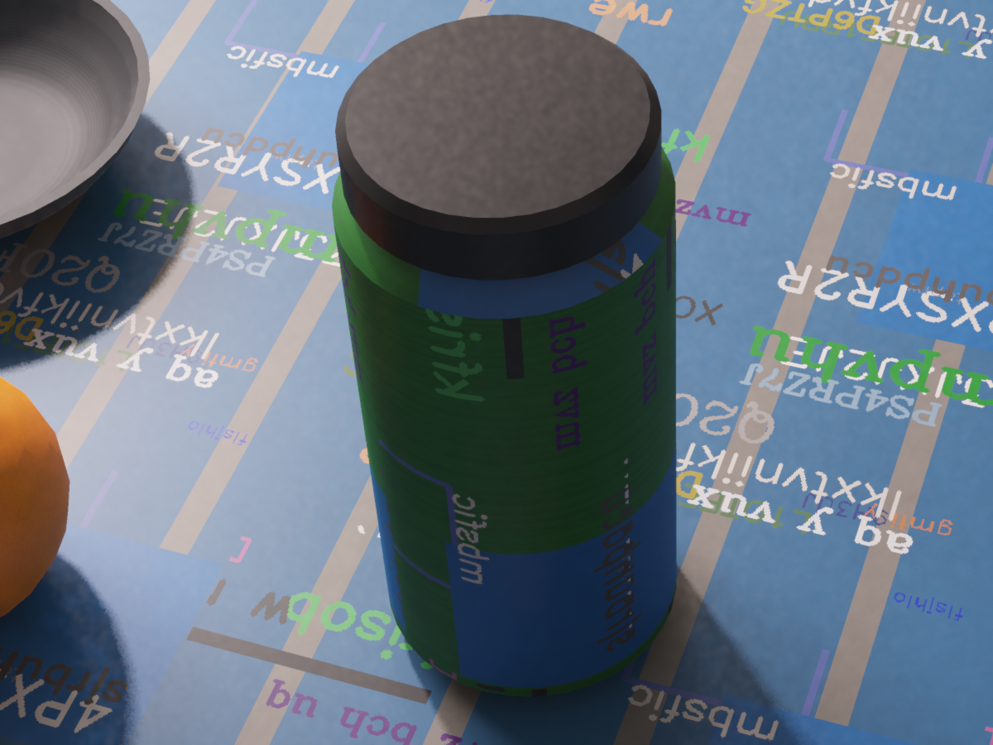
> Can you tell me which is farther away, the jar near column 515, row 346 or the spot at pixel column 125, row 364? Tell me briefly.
The spot at pixel column 125, row 364 is further away.
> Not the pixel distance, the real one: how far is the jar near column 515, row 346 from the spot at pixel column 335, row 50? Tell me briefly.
My estimate is 10.0 inches.
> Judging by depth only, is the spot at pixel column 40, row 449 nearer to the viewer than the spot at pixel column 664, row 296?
no
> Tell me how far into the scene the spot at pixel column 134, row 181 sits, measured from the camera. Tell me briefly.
Depth: 24.6 inches.
